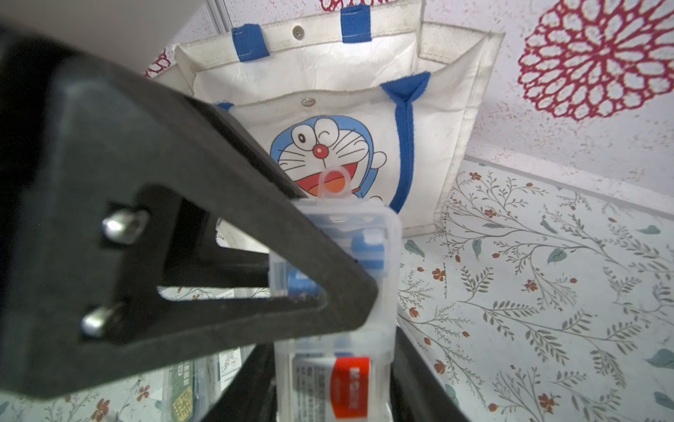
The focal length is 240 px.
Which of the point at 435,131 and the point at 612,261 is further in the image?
the point at 612,261

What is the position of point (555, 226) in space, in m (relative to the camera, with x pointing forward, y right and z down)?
(0.339, 0.320, 0.026)

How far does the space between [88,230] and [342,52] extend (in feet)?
1.174

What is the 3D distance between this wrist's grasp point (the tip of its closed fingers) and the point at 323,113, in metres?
0.181

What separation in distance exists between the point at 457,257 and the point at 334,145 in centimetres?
22.8

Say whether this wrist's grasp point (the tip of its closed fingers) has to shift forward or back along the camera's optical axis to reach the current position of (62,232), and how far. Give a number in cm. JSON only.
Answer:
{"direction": "back", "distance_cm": 5.3}

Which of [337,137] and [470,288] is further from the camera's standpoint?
[470,288]

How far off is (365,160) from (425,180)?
0.287 ft

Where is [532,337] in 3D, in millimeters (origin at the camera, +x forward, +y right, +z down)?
(263, 222, 136)

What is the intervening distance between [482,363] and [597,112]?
367 mm

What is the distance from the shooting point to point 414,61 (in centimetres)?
30.5

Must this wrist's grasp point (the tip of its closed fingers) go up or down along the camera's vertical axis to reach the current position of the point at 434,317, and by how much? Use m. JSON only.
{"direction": "down", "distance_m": 0.075}

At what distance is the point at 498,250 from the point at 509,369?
5.43 inches

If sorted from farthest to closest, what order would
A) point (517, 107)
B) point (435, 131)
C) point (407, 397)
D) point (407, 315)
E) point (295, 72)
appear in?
point (517, 107) > point (295, 72) > point (407, 315) > point (435, 131) > point (407, 397)

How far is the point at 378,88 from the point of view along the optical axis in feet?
0.619

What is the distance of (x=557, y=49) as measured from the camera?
31.9cm

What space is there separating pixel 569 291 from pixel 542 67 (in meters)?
0.289

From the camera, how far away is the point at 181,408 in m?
0.243

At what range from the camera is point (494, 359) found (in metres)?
0.254

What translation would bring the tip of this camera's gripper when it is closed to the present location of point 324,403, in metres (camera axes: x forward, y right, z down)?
(-0.011, -0.004, 0.015)

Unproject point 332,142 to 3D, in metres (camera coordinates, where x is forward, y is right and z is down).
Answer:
(0.247, -0.001, -0.063)

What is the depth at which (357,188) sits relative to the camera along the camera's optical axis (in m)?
0.295

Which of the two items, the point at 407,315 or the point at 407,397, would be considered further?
the point at 407,315

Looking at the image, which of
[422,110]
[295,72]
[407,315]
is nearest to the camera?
[422,110]

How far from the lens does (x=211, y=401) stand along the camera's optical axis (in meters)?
0.062

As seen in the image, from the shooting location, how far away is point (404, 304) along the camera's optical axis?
0.981 feet

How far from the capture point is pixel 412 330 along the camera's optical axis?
280 mm
